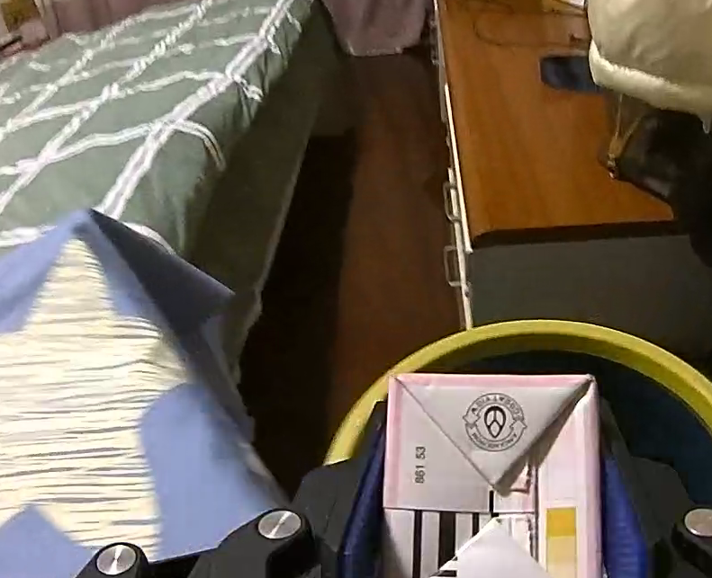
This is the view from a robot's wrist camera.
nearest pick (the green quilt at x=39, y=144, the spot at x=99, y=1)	The green quilt at x=39, y=144.
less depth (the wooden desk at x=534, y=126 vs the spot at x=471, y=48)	The wooden desk at x=534, y=126.
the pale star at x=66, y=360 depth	30.5 centimeters.
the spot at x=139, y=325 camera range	31.8 centimeters.
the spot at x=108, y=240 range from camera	38.4 centimeters.
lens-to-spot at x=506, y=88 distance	89.3 centimeters.
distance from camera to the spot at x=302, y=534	7.6 centimeters.
